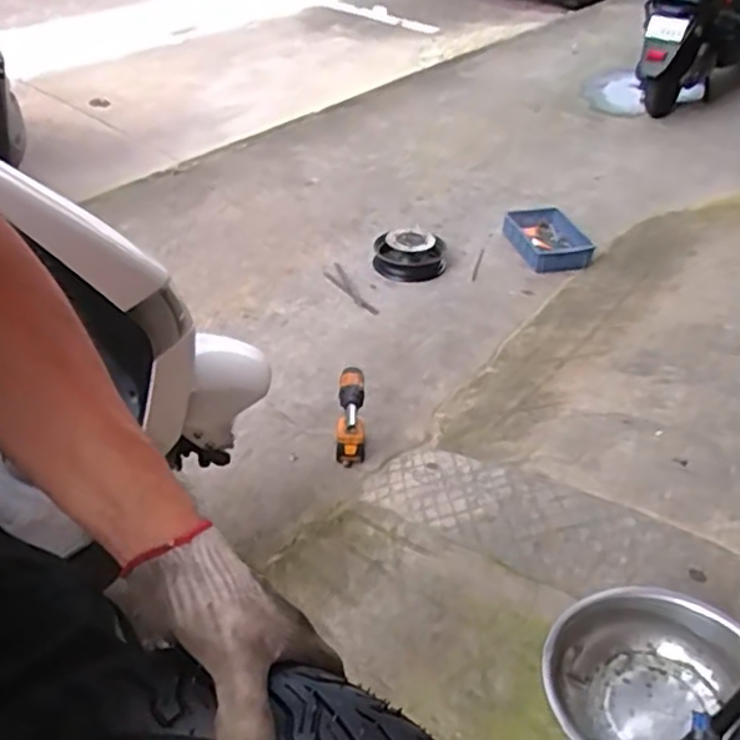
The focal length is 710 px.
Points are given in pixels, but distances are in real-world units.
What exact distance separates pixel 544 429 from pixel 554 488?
292 millimetres

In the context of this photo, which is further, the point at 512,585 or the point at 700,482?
the point at 700,482

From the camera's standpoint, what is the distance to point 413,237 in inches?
114.72

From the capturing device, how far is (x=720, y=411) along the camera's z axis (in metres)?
1.87

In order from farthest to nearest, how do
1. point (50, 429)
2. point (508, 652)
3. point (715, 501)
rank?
1. point (715, 501)
2. point (508, 652)
3. point (50, 429)

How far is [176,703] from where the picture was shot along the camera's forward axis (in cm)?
36.7

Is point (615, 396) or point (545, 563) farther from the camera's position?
point (615, 396)

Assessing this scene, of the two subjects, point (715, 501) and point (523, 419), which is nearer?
point (715, 501)

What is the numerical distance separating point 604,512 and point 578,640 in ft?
1.40

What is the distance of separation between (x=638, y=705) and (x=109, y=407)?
1.13m

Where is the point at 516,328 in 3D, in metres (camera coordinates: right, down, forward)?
(0.518, -0.140, 2.557)

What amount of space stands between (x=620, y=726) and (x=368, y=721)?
3.152ft

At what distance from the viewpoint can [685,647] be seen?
1243 mm

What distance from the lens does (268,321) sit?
102.88 inches

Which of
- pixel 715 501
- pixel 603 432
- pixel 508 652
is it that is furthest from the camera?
pixel 603 432

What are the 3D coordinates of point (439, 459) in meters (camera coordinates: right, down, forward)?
(0.189, 0.249, 1.920)

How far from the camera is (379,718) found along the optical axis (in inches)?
15.36

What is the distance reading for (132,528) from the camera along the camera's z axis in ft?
1.29

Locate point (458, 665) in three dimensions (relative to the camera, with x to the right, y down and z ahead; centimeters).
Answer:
(16.7, 56.0, 130.4)

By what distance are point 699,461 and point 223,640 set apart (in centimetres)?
166.4

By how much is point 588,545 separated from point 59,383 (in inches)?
52.73

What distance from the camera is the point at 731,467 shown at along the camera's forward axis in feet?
5.65

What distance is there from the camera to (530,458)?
1859mm
